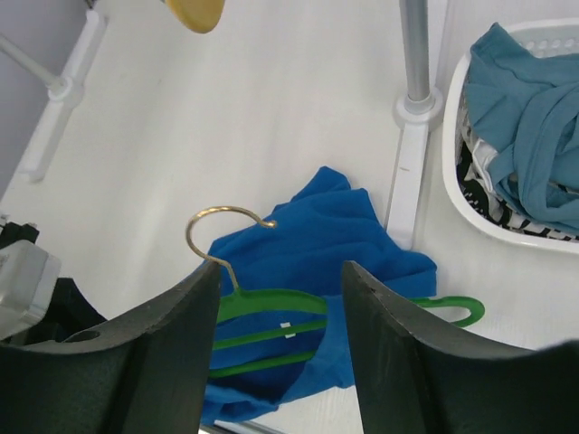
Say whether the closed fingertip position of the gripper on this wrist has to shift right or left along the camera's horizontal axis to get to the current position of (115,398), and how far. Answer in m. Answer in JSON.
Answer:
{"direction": "left", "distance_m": 0.025}

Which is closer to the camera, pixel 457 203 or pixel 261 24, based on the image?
pixel 457 203

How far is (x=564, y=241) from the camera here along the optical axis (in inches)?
11.34

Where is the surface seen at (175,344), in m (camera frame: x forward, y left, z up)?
(0.087, 0.028, -0.031)

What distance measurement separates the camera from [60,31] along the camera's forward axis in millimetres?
773

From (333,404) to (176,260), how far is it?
0.895ft

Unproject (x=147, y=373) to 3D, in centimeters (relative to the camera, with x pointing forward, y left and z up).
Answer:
(7.0, 2.8, -3.1)

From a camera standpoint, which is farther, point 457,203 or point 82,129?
point 82,129

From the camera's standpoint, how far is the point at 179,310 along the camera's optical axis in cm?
9.2

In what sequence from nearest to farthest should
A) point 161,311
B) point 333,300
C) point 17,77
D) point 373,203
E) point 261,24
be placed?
point 161,311
point 333,300
point 373,203
point 261,24
point 17,77

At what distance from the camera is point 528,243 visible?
296mm

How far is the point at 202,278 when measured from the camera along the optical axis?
0.119 metres

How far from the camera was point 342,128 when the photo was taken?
483 mm

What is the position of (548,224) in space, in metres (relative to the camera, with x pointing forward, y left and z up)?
(0.334, -0.247, -0.004)

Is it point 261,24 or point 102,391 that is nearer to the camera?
point 102,391

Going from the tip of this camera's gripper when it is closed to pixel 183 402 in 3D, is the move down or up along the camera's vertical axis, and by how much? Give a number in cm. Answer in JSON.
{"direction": "down", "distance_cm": 2.9}

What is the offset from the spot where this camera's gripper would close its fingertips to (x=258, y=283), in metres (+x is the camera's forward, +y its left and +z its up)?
(0.273, 0.033, -0.055)

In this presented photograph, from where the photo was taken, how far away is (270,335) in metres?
0.336

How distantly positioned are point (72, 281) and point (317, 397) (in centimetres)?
27.4

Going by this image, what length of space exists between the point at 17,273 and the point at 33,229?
3.2 centimetres

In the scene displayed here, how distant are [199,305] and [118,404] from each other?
0.051 metres

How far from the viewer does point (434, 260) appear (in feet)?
1.293

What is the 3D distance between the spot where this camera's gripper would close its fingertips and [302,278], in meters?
0.264

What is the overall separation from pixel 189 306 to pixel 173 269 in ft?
1.360

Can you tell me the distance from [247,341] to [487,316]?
0.805 feet

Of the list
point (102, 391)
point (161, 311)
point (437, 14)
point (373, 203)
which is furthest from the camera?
point (437, 14)

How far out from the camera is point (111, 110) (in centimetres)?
63.5
